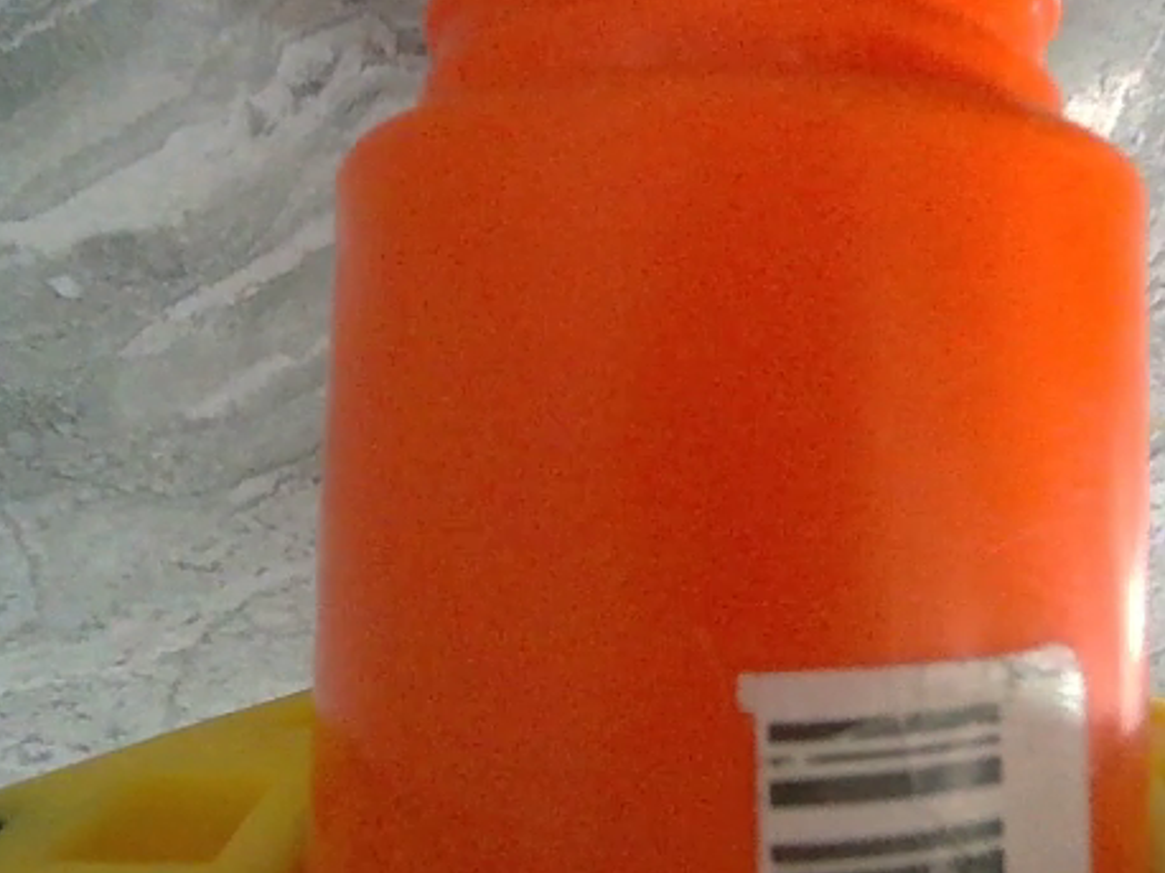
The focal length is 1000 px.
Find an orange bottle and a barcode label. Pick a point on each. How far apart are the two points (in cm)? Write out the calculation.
Orange bottle: at (736, 530), depth ≈ 5.1 cm
Barcode label: at (922, 792), depth ≈ 5.1 cm
Offset across the image ≈ 1.7 cm
Depth offset = 5.1 − 5.1 = 0.0 cm
Straight-line distance = √(offset across the image² + depth offset²) = √(1.7² + 0.0²) = 1.7 cm
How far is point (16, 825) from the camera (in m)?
0.060
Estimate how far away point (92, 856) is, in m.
0.061
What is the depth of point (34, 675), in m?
0.120
